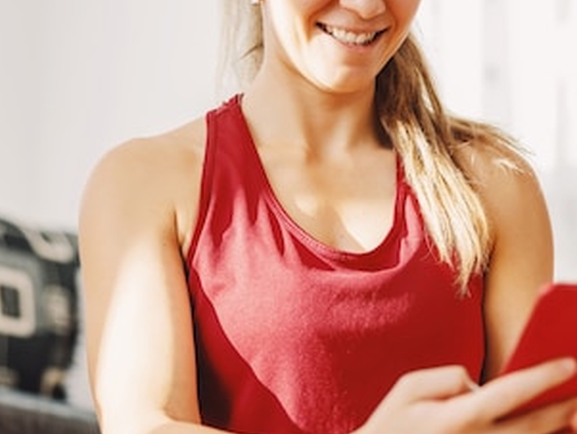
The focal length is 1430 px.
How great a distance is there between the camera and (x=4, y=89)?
3.97 metres

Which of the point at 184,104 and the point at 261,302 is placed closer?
the point at 261,302

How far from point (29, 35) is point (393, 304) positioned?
3141 millimetres

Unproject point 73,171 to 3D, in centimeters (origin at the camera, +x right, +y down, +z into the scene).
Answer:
(-59, -12, 397)

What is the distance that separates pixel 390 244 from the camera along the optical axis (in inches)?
44.5

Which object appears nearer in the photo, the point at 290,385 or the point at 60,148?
the point at 290,385

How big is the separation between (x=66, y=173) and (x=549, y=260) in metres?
2.89

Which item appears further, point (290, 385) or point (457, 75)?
point (457, 75)

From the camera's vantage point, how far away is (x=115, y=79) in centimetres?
394

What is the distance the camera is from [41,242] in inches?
123

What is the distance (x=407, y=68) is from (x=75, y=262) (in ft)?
6.46

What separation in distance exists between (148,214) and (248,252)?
3.5 inches

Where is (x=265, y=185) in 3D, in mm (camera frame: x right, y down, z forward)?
(-19, -26, 1176)

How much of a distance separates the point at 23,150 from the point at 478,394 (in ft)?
11.0

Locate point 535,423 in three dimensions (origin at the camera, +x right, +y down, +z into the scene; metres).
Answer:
(0.14, 0.12, 0.81)

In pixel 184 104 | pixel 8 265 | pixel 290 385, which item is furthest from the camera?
pixel 184 104

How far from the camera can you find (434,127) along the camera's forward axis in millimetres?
1263

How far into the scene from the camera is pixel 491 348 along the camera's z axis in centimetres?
119

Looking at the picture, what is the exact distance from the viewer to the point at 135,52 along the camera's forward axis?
3917 millimetres

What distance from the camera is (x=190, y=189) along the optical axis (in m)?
1.17

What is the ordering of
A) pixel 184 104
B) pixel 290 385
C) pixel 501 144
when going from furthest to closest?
pixel 184 104, pixel 501 144, pixel 290 385

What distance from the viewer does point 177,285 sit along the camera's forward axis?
1110 millimetres

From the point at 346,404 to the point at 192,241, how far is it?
0.63ft
